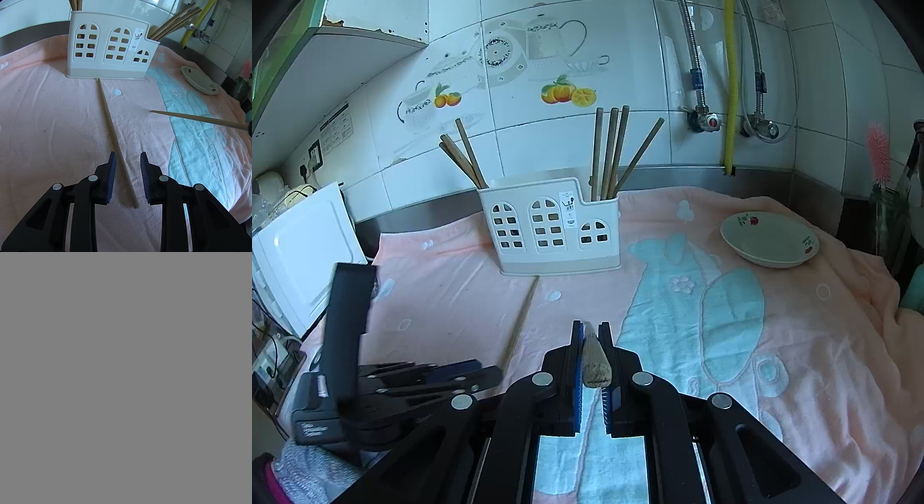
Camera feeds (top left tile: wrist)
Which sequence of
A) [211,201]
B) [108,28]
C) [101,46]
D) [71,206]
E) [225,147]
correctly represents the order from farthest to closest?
1. [225,147]
2. [101,46]
3. [108,28]
4. [71,206]
5. [211,201]

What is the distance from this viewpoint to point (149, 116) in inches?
8.04

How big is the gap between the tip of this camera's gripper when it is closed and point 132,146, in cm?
3.0

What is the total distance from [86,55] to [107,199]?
232 millimetres

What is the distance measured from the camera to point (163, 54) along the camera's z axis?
38.2 centimetres

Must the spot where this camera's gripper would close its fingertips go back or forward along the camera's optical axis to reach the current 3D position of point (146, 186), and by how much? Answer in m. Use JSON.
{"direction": "back", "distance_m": 0.054}

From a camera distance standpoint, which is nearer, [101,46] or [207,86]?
[101,46]

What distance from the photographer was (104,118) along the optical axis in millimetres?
177

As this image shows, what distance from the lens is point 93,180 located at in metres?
0.07

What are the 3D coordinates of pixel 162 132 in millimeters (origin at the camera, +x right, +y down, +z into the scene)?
(60, 10, 190)

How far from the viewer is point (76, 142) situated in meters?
0.14

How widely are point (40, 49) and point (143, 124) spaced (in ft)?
1.06

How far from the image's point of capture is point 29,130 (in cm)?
12.7

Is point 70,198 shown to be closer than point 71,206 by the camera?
Yes

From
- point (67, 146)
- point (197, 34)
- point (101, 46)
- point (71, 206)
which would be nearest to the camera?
point (71, 206)

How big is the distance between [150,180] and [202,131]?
0.21m

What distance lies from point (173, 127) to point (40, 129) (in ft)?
0.71

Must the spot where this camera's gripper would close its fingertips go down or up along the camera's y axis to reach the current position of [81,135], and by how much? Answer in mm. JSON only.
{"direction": "up", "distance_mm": 21}

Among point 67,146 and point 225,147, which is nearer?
point 67,146

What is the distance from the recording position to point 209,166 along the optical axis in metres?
0.17

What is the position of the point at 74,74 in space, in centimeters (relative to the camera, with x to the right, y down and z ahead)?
(-10.8, -10.7, 21.7)

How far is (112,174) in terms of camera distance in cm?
8.9

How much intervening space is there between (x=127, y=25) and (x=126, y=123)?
0.18 m

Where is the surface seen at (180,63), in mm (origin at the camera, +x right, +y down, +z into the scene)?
(224, -261, 408)

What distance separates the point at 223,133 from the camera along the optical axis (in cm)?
24.7

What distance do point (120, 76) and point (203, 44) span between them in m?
0.53

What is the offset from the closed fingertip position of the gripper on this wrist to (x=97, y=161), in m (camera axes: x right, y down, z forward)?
(-0.036, 0.008, 0.003)
